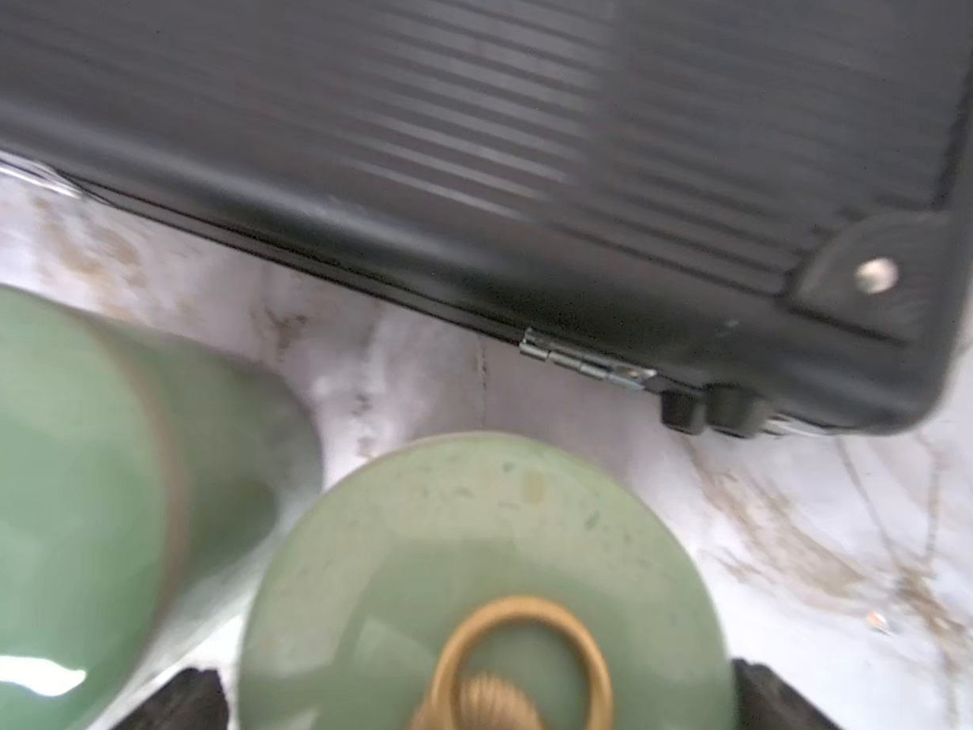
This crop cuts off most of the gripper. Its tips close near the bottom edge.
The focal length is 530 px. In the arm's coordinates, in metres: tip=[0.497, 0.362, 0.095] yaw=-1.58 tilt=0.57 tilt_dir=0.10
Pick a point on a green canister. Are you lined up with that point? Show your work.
Green canister: pixel (484, 701)
Spot straight below the gripper: (479, 694)
Error right in the image ≈ 0.002 m
Error up in the image ≈ 0.010 m
Image right, in the arm's axes = (cos(yaw), sin(yaw)) = (cos(-1.58), sin(-1.58)) = (-0.009, -1.000)
Image up, in the arm's axes = (-sin(yaw), cos(yaw)) = (1.000, -0.009)
Move = error right × image right + error up × image up = 0.002 × (-0.009, -1.000) + 0.010 × (1.000, -0.009) = (0.010, -0.002) m
Target = tip + move = (0.497, 0.362) + (0.010, -0.002) = (0.507, 0.360) m
Distance to move = √(0.010² + (-0.002)²) = 0.010 m
Lined up (within 0.02 m)? 0.010 < 0.02, so yes
